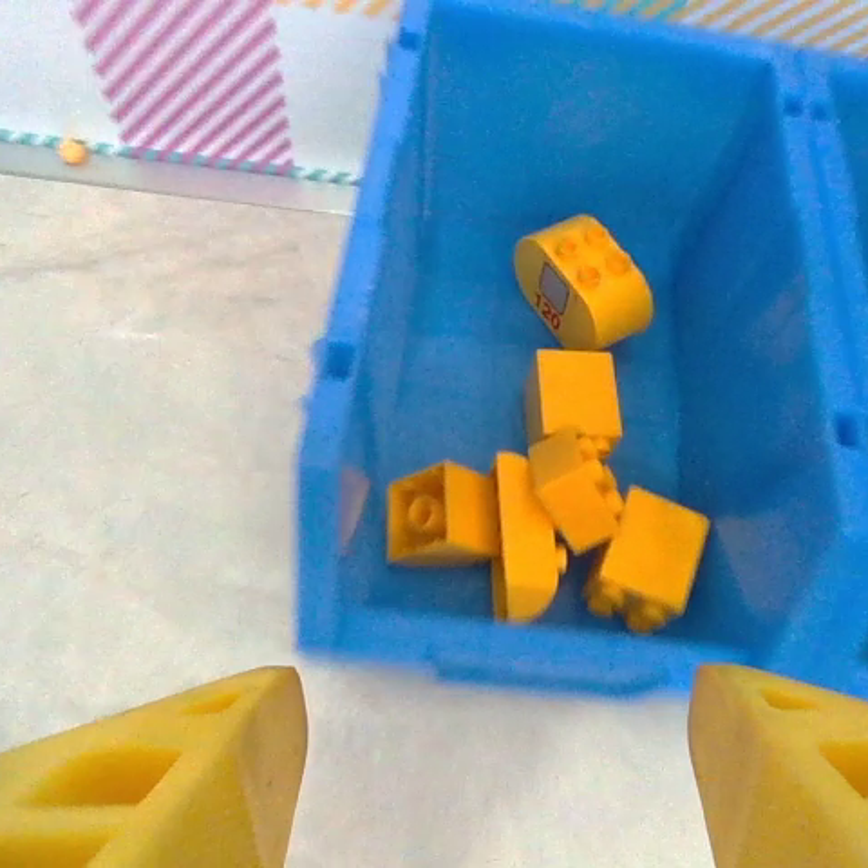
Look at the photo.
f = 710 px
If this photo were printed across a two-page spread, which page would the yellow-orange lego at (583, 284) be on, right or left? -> right
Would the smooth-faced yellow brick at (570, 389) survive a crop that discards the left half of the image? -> yes
